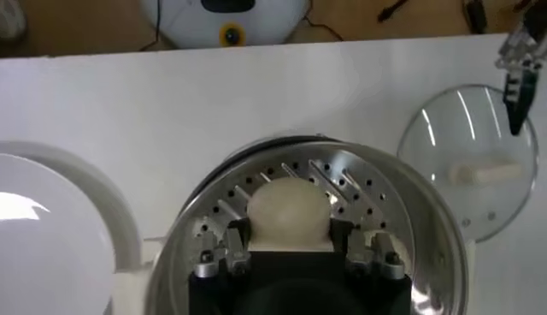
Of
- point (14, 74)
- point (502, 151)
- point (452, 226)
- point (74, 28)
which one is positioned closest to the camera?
point (452, 226)

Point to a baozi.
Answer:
[288, 210]

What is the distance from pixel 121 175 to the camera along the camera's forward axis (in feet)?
1.344

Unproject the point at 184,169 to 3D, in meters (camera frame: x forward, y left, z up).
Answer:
(0.423, 0.140, -0.016)

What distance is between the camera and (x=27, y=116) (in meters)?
0.384

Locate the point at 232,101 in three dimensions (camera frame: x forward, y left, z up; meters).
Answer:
(0.431, 0.069, 0.088)

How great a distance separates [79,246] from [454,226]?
0.485m

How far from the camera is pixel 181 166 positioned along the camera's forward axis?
1.386 ft

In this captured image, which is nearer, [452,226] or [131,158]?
[452,226]

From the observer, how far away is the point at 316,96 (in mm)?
456

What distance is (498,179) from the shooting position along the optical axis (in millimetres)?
440

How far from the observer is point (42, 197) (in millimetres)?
393

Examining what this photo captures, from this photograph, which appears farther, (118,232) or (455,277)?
(118,232)

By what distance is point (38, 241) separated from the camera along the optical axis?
40.0 centimetres

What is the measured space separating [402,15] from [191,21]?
3.189 feet

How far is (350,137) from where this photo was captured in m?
0.471

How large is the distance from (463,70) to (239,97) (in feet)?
1.316

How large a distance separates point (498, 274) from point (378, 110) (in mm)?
408
